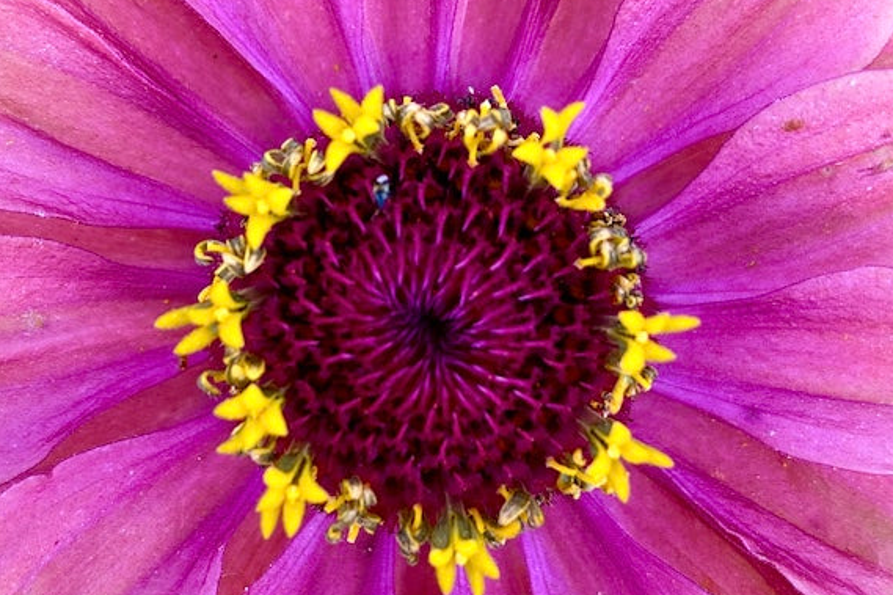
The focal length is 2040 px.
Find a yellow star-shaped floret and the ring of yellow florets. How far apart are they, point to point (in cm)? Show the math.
Yellow star-shaped floret: at (615, 459), depth ≈ 12.3 cm
Ring of yellow florets: at (266, 404), depth ≈ 12.0 cm
Offset in the image plane ≈ 2.1 cm
Depth offset = 12.3 - 12.0 = 0.3 cm
Distance = √(offset in the image plane² + depth offset²) = √(2.1² + 0.3²) = 2.1 cm
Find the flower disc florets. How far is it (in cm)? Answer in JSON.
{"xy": [429, 324], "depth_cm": 12.2}
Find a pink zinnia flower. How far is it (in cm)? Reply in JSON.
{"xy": [427, 295], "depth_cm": 12.2}
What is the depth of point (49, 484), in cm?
11.4
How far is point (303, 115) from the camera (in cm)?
12.1
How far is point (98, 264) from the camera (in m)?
0.12
